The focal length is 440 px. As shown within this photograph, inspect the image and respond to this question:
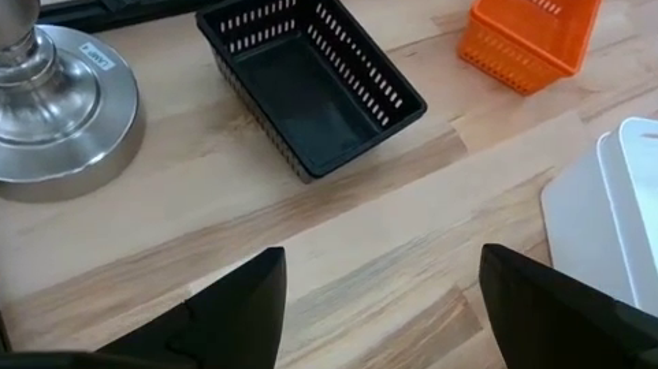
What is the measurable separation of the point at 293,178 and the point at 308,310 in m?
0.105

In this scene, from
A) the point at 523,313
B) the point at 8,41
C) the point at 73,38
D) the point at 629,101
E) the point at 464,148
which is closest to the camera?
the point at 523,313

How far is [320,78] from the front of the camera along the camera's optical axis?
400 mm

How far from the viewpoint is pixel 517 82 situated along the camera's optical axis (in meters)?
0.446

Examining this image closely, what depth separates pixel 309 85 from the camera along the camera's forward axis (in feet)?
1.296

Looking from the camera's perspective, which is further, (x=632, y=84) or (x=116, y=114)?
(x=632, y=84)

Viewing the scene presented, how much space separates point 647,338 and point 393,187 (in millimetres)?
319

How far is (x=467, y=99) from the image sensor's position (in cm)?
43.8

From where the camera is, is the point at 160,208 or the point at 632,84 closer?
the point at 160,208

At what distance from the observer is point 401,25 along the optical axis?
45.7cm

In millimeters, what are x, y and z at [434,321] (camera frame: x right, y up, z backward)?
(82, -107, -339)

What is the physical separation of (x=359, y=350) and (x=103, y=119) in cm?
24.2

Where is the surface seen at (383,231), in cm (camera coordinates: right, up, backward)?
(4.5, -3.8, -36.0)

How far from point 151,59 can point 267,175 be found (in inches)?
5.51

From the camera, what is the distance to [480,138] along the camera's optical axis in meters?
0.422

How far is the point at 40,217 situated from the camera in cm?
30.5

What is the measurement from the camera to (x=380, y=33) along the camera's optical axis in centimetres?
44.7

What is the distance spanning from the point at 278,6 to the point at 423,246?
23.5 cm

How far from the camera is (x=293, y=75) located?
39.5 centimetres

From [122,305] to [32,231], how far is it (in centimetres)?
7.9

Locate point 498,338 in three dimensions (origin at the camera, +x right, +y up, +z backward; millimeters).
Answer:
(37, -33, -95)

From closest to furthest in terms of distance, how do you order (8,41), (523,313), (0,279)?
(523,313) → (8,41) → (0,279)

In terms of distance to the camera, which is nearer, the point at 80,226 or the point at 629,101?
the point at 80,226
